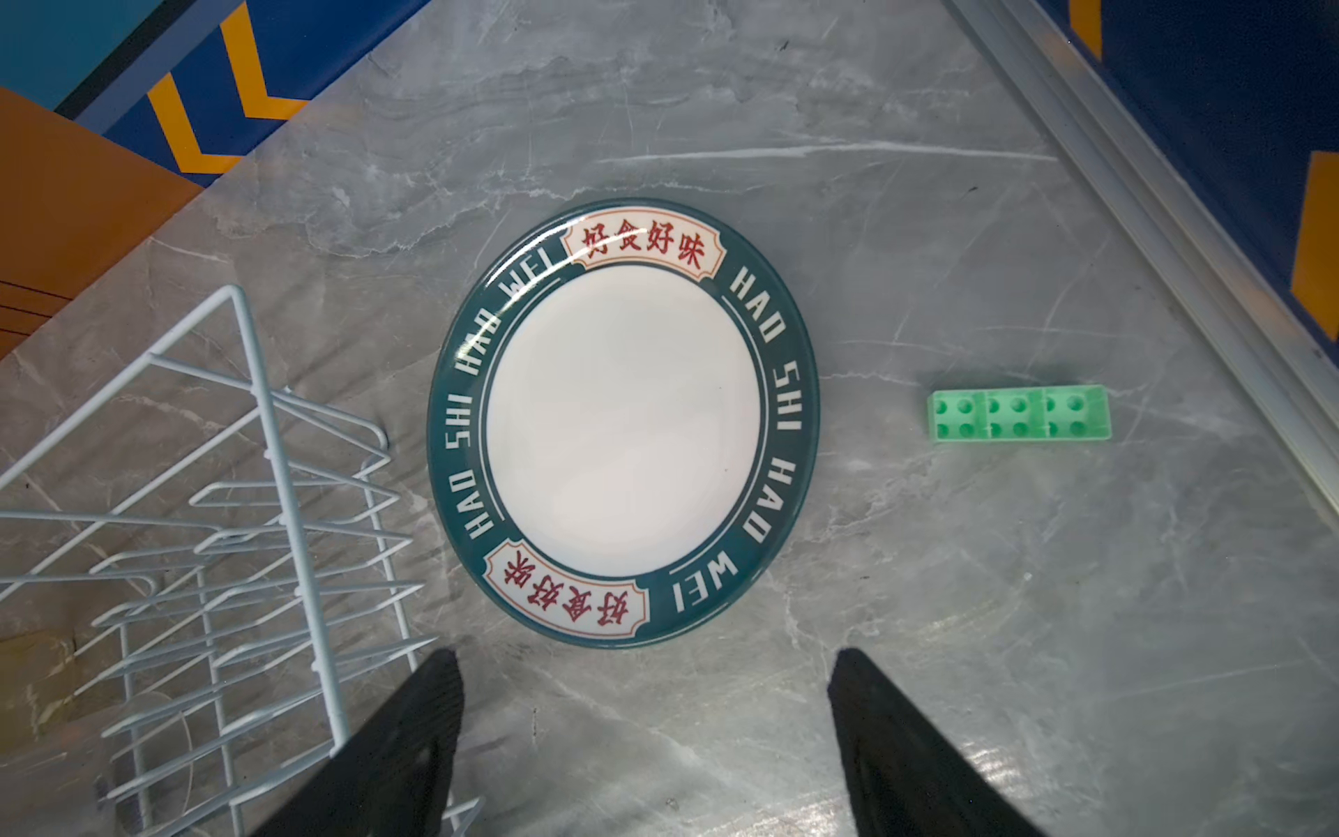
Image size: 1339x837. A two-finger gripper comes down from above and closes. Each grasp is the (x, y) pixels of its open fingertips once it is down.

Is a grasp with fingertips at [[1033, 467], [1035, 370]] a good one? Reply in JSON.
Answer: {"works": true}

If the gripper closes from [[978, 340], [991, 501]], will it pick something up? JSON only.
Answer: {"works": true}

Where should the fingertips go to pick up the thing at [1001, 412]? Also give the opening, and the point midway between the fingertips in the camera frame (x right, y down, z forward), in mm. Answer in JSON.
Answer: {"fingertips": [[999, 367], [1006, 471]], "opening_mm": 42, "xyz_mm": [150, 5, 201]}

